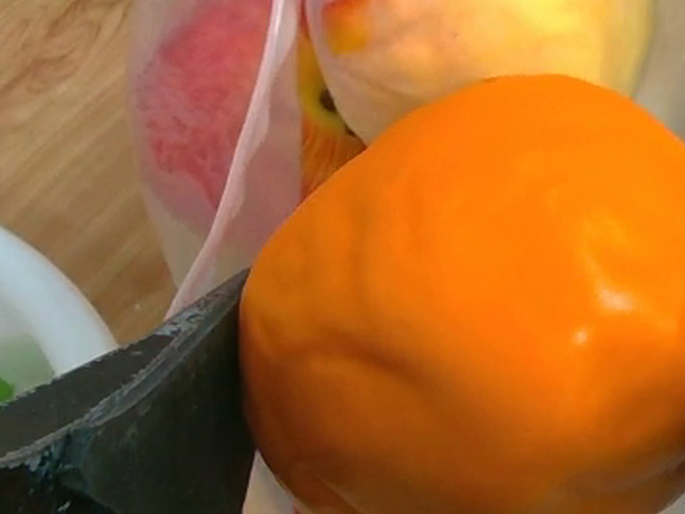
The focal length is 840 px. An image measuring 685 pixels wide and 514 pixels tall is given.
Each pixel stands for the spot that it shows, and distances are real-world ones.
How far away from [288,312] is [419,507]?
30mm

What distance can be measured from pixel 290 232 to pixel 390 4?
5.1 cm

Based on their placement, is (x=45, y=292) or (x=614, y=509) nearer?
(x=614, y=509)

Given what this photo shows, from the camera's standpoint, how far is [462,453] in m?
0.101

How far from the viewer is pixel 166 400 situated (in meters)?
0.100

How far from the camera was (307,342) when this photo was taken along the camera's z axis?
11.1 cm

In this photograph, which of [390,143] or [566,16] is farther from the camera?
[566,16]

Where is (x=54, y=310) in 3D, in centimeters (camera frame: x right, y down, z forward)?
(-7.4, 1.3, 24.2)

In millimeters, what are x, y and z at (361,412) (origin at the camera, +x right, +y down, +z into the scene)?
(3, 19, 107)

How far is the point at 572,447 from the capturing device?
0.098m

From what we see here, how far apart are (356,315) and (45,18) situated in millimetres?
368

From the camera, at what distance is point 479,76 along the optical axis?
14.9 centimetres

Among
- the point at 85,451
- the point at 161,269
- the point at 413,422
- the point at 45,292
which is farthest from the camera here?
the point at 161,269

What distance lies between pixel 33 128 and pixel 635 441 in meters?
0.361

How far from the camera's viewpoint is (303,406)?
113 millimetres

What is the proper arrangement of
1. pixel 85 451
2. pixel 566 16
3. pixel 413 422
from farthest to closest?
1. pixel 566 16
2. pixel 413 422
3. pixel 85 451

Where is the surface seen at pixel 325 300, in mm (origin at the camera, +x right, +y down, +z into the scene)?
(-2, 5, 109)

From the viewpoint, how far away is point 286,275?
11.5 centimetres

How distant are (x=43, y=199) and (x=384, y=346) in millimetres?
327

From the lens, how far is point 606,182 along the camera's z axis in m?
0.101

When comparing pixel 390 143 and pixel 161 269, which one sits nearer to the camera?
pixel 390 143

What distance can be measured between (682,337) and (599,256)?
0.049 ft

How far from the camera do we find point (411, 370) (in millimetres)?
102
